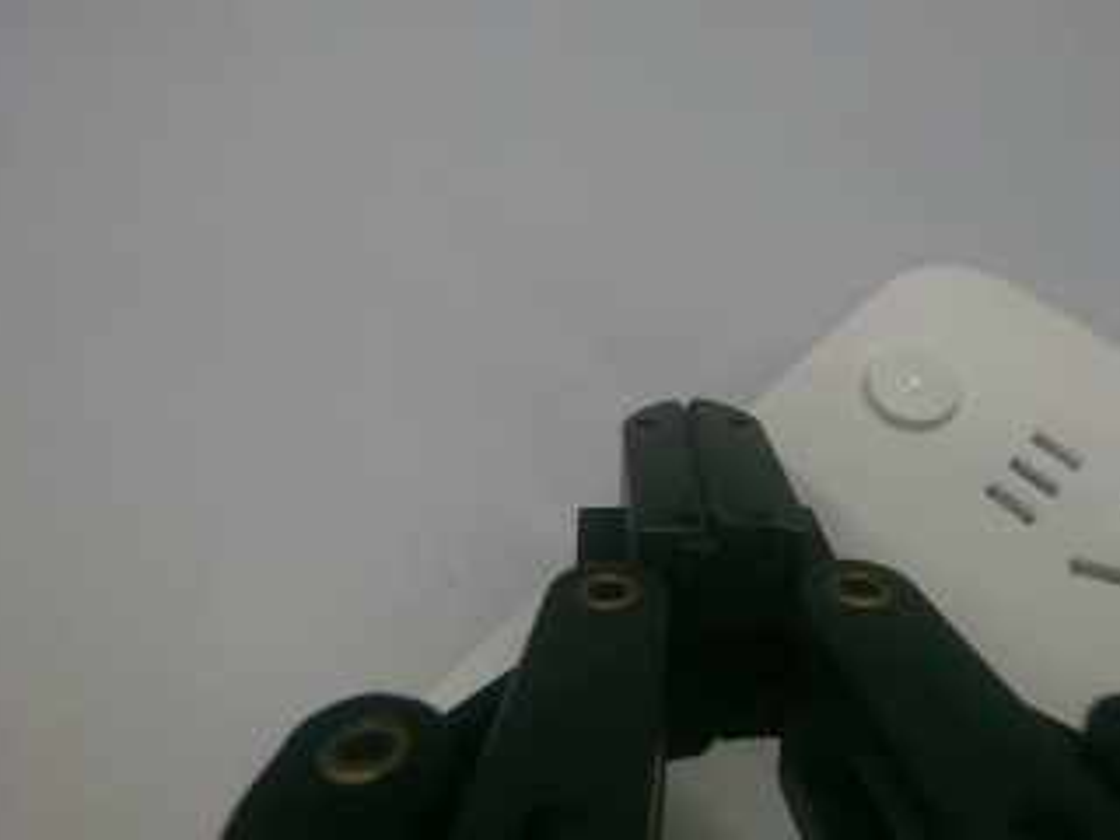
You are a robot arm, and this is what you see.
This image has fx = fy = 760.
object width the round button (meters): 0.015
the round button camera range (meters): 0.126
